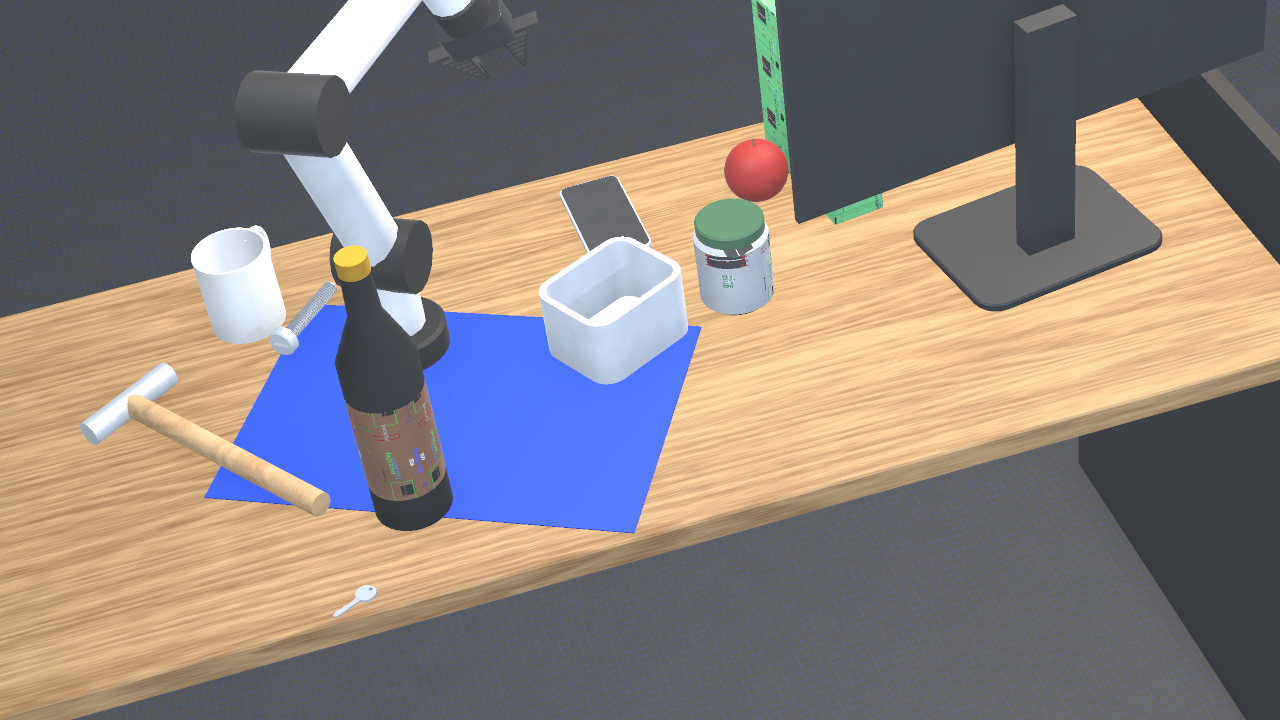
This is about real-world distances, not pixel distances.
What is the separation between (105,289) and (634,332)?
167.3 centimetres

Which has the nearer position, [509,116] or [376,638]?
[376,638]

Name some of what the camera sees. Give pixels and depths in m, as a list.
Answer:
- jar (733, 256): 2.224 m
- bin (605, 296): 2.302 m

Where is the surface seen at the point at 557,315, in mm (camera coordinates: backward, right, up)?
(-2209, -83, 45)

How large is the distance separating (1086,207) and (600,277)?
20.50 inches

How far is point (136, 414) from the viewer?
7.361 feet

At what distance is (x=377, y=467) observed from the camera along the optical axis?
2043mm

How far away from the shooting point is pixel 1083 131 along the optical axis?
2.454 m

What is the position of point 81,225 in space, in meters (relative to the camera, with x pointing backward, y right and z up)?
(-3.778, -0.956, 0.230)

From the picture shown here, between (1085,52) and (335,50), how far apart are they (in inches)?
29.07

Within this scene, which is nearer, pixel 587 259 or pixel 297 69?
pixel 297 69

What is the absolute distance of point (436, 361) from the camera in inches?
89.48

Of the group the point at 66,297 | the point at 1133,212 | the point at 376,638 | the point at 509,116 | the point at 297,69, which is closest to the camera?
the point at 297,69

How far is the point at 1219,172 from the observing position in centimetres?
232.4

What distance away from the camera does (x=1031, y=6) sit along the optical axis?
6.980 feet

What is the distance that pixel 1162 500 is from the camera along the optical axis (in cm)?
275.8

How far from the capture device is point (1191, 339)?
2.168 meters

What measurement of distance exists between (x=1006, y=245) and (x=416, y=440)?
2.215 feet
